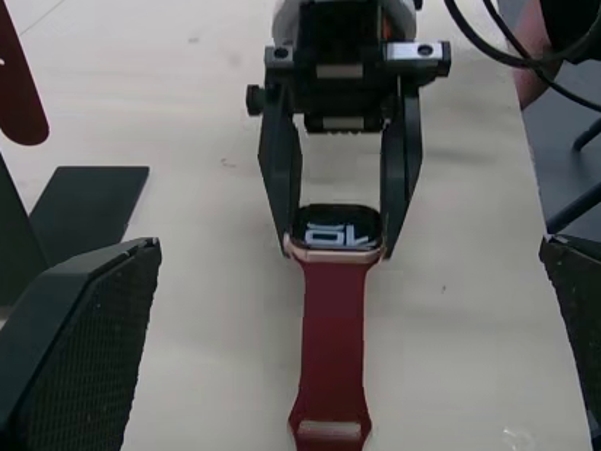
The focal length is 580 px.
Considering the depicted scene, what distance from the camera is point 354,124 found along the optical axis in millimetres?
271

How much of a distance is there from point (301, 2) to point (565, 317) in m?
0.173

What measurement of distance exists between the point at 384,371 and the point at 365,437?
0.110 ft

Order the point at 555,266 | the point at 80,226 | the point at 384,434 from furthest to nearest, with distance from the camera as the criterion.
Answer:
the point at 80,226, the point at 384,434, the point at 555,266

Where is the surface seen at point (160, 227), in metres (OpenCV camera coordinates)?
(-0.080, 0.001, 0.328)

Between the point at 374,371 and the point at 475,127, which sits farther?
the point at 475,127

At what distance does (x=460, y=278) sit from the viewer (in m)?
0.283

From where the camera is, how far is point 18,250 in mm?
240

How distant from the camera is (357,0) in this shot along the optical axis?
0.221 meters

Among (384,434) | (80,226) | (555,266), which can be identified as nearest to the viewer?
(555,266)

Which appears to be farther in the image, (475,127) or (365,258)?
(475,127)

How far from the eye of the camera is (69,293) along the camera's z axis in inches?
2.90

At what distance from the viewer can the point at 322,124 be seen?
27.2 centimetres

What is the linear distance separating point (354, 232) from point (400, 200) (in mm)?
24

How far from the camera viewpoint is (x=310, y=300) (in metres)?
0.236

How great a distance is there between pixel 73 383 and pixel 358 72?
0.198m

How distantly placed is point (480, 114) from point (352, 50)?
0.193 metres

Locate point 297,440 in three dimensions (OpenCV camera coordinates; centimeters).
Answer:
(-0.1, 8.1, 21.9)

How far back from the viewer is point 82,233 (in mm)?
326

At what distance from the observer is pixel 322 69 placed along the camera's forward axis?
0.239 meters

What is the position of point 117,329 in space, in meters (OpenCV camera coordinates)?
(-0.026, 0.015, 0.083)

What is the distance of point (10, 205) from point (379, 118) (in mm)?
162
